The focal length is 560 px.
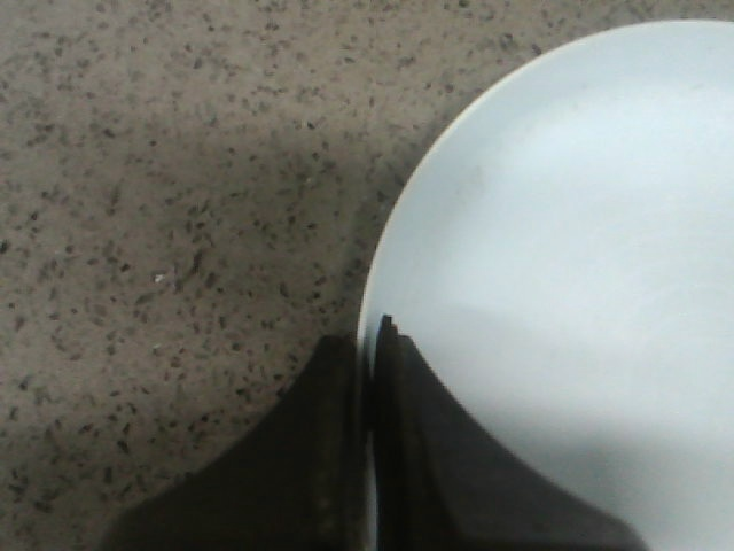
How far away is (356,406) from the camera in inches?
4.12

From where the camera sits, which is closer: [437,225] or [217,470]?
[217,470]

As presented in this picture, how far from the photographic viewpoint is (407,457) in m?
0.08

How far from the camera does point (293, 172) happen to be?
0.475ft

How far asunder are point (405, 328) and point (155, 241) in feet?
0.21

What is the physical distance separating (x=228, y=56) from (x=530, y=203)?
0.294 ft

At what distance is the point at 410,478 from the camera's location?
7.7 centimetres

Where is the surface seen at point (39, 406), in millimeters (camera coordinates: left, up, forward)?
(73, -35, 125)

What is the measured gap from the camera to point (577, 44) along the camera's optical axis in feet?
0.49

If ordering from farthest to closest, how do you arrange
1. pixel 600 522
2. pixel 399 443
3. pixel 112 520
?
pixel 112 520
pixel 399 443
pixel 600 522

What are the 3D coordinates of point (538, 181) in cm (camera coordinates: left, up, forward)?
(-4.6, 1.8, 15.2)

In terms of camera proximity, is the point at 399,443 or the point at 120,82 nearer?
the point at 399,443

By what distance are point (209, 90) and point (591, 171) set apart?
0.10 meters

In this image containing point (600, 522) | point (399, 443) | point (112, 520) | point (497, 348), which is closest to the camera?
point (600, 522)

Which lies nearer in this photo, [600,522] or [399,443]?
[600,522]

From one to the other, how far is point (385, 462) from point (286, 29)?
0.12 m

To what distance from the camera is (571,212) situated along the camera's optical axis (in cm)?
15.2

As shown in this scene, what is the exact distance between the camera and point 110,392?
0.419ft

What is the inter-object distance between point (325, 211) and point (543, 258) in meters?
0.06

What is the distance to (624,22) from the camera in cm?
16.5

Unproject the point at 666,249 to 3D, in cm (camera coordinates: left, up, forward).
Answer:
(-8.0, 0.0, 15.2)

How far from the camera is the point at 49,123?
141 millimetres
